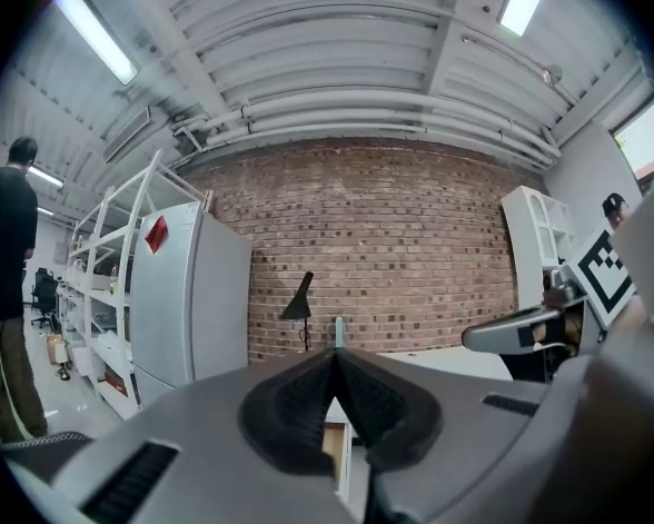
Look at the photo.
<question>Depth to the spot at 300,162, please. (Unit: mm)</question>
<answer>1320 millimetres</answer>
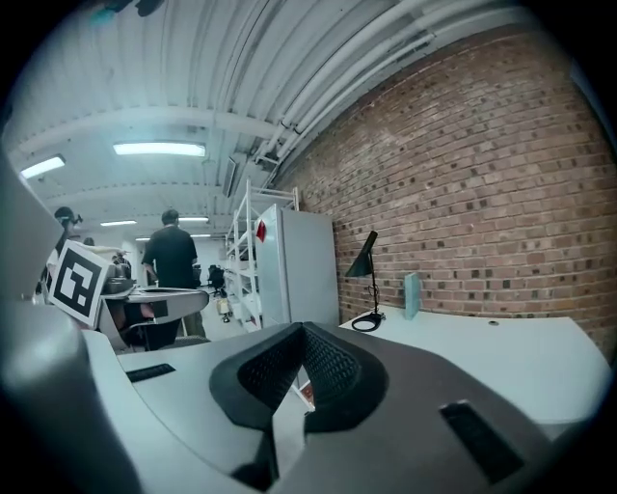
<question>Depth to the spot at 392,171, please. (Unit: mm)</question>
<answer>834 millimetres</answer>
